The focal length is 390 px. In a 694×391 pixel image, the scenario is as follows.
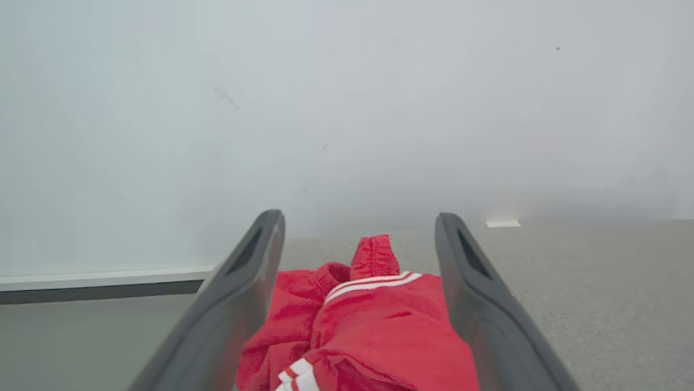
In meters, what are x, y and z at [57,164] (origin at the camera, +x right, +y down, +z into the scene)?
(-0.435, -0.047, 0.589)

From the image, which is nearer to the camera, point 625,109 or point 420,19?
point 420,19

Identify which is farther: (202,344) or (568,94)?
(568,94)

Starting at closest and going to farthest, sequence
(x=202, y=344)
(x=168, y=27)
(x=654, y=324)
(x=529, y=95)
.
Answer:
(x=202, y=344), (x=654, y=324), (x=168, y=27), (x=529, y=95)

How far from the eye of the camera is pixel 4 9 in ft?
1.524

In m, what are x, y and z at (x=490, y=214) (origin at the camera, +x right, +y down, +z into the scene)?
(0.279, 0.036, 0.732)

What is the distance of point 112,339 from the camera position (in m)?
0.723

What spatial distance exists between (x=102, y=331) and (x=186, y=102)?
48.8 cm

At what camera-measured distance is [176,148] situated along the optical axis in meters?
0.595

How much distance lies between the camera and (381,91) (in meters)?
0.571

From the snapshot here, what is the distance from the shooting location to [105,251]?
0.695 meters

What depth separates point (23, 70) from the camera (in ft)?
1.663

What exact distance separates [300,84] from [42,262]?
56.9 cm

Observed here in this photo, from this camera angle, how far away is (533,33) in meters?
0.534

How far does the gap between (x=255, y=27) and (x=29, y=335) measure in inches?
27.42

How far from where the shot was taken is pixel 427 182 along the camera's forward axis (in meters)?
0.676

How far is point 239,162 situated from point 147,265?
28.9 cm

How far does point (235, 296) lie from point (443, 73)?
54.8 centimetres

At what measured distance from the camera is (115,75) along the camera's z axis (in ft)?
1.718

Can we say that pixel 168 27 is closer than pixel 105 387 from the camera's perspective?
Yes

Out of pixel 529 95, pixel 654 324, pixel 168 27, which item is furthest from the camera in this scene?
pixel 529 95

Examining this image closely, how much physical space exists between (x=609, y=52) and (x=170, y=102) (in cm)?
65.1

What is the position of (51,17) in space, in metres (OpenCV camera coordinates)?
(-0.362, -0.218, 0.476)
